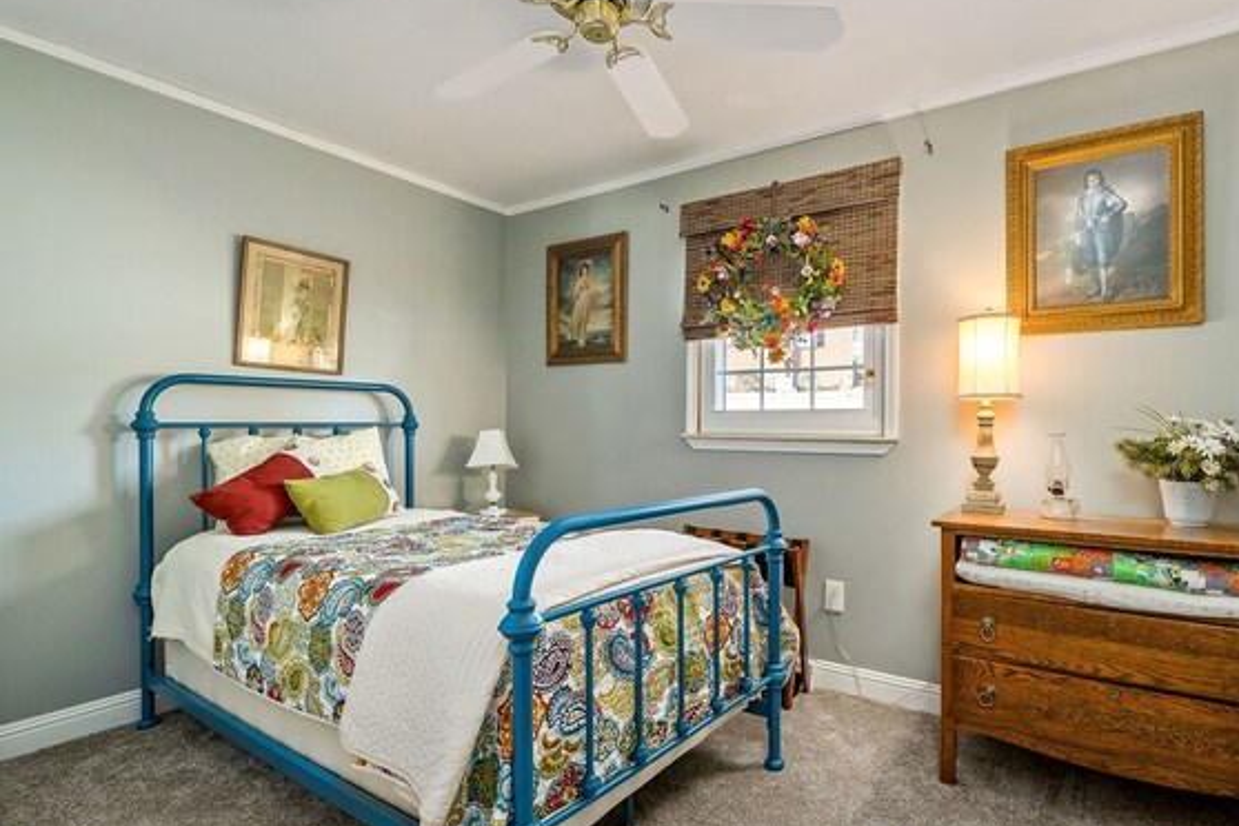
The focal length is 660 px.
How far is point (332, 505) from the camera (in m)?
2.508
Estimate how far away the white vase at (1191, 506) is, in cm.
198.0
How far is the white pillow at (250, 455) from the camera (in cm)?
263.1
